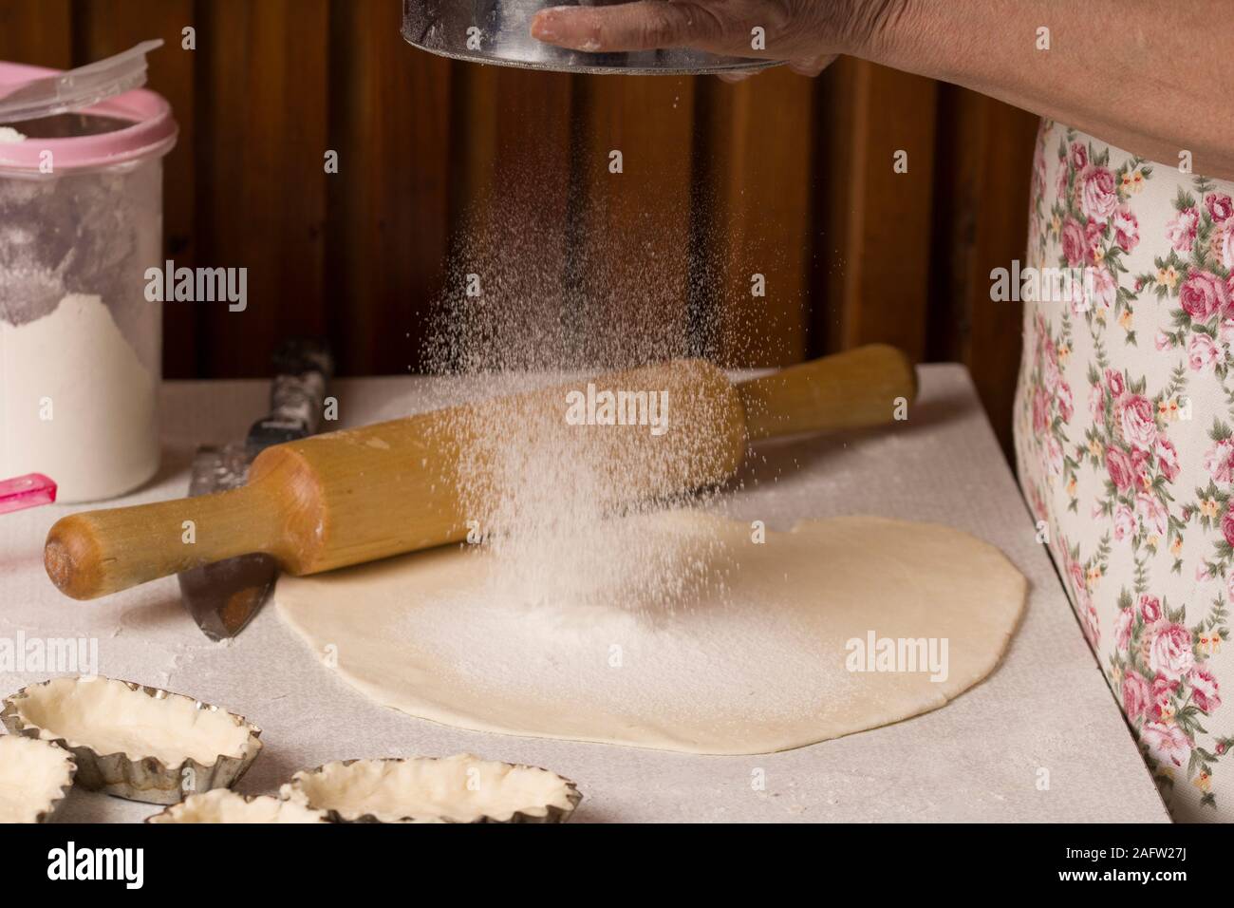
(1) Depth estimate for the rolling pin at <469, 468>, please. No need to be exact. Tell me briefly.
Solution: The rolling pin at <469, 468> sits about 109 centimetres away.
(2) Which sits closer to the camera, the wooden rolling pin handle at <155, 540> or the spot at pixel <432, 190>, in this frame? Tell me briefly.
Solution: Going with the wooden rolling pin handle at <155, 540>.
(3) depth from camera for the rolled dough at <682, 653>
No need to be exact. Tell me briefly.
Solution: The rolled dough at <682, 653> sits about 102 centimetres away.
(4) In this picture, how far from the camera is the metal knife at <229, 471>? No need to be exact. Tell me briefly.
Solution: Close to 117 centimetres.
